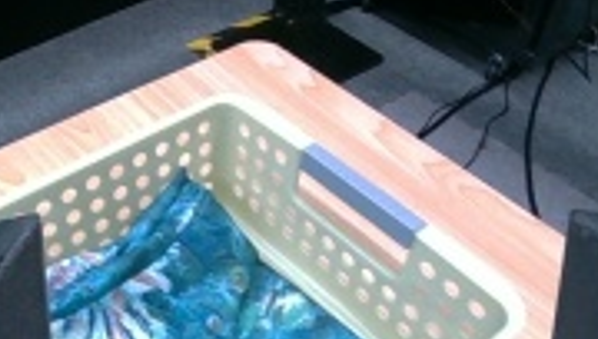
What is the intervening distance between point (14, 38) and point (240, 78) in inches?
39.97

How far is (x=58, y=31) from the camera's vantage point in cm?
148.2

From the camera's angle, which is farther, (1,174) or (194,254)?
(1,174)

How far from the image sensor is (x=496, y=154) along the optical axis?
1.569 metres

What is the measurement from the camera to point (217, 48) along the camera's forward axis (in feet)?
5.702

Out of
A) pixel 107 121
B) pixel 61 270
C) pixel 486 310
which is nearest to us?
pixel 486 310

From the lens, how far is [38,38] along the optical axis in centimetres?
145.3

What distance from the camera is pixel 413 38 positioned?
1893 millimetres

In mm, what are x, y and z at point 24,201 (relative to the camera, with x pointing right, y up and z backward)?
(-136, -16, -348)

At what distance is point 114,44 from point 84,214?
1.381m

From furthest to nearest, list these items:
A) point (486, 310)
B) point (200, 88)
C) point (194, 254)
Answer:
point (200, 88)
point (194, 254)
point (486, 310)

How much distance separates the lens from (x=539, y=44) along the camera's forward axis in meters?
1.633

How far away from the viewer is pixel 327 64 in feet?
5.768

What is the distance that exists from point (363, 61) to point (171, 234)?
4.763ft

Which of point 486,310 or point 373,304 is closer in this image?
point 486,310

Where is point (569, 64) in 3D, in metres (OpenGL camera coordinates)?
(0.653, 0.253, -1.834)

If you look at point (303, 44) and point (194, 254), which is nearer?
point (194, 254)

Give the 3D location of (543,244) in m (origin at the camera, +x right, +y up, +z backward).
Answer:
(0.153, -0.048, -0.469)

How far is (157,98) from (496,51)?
129.5cm

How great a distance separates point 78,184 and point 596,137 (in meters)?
1.473

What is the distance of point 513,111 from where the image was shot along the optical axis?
5.529 ft

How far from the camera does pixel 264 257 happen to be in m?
0.439

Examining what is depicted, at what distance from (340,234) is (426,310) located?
0.203ft
